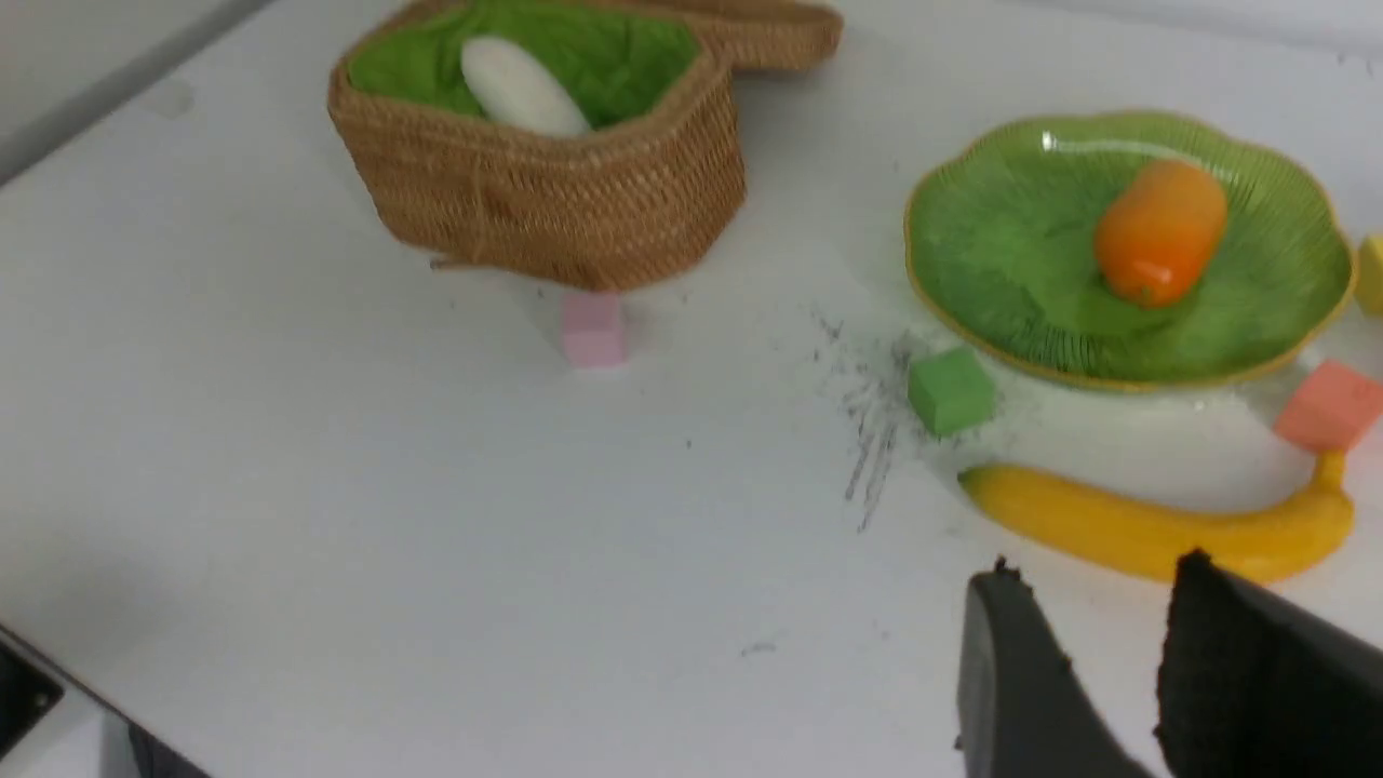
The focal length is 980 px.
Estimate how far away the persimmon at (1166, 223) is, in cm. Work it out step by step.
Real size ≈ 9.3 cm
Endpoints: (1118, 295), (1203, 169)
Size in the image = √((1203 − 1118)² + (295 − 169)²) = 152 px
Depth = focal length × real size ÷ size in the image = 980 × 9.3 ÷ 152 = 60.0 cm
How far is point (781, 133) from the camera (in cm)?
75.5
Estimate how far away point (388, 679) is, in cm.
50.3
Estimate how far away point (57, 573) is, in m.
0.579
